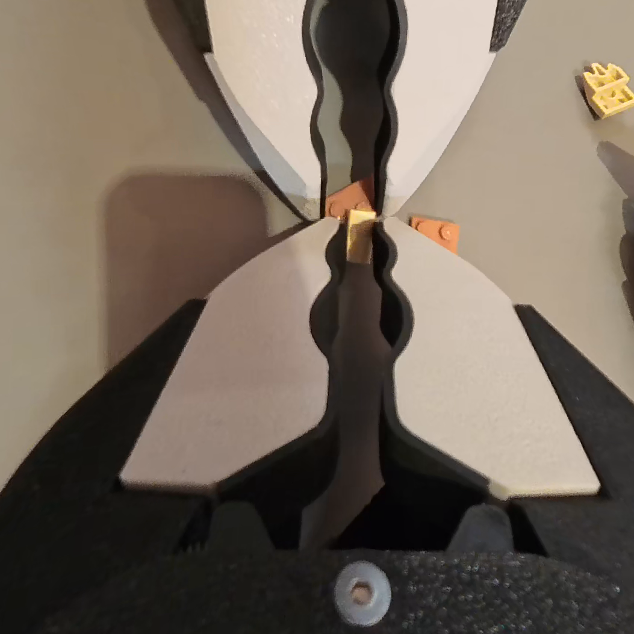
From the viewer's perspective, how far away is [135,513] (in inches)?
2.62

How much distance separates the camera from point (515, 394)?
0.08 meters

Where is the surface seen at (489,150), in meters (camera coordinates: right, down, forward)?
(0.062, -0.060, 0.161)

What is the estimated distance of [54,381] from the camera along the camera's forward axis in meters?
0.15

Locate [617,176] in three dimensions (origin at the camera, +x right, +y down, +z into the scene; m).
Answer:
(0.112, -0.053, 0.165)

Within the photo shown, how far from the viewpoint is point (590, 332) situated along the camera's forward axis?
16.2 cm

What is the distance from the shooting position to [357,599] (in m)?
0.06

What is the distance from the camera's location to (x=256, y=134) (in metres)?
0.12

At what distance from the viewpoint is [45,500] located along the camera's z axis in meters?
0.07

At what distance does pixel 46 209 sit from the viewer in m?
0.15

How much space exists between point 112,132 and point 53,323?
0.196ft

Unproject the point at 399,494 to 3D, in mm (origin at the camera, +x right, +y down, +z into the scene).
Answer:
(14, 27, 80)

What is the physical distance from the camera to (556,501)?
0.06 metres
